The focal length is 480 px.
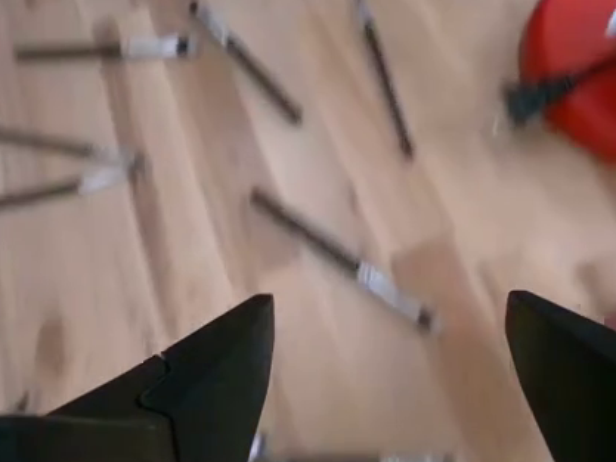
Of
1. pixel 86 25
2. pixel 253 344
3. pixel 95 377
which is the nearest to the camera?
pixel 253 344

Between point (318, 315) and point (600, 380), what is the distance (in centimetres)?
20.4

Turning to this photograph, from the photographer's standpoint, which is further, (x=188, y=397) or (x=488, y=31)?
(x=488, y=31)

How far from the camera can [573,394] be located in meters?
0.076

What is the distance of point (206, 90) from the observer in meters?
0.331

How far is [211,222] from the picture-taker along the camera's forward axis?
299mm

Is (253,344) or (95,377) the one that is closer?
(253,344)

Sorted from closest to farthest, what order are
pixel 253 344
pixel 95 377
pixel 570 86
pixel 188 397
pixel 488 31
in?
pixel 188 397 → pixel 253 344 → pixel 570 86 → pixel 95 377 → pixel 488 31

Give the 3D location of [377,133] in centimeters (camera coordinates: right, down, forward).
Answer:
(4.4, -6.1, 29.8)

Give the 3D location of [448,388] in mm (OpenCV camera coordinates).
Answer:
(73, 82, 243)

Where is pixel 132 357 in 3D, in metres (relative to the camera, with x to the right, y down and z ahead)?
(-0.098, 0.072, 0.280)

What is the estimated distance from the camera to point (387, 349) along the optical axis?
0.838 ft

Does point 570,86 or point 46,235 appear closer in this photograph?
point 570,86

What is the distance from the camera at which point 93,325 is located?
290 mm

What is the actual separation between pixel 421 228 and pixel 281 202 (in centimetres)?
8.6

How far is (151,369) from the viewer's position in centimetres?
7.1

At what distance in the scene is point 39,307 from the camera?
30.0cm

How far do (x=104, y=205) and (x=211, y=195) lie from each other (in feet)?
0.231

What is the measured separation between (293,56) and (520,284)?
0.209m

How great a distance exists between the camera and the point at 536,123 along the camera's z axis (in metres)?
0.281

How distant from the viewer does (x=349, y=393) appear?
0.826 feet

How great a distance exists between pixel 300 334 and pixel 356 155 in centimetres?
11.3

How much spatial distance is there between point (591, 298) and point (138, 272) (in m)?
0.259
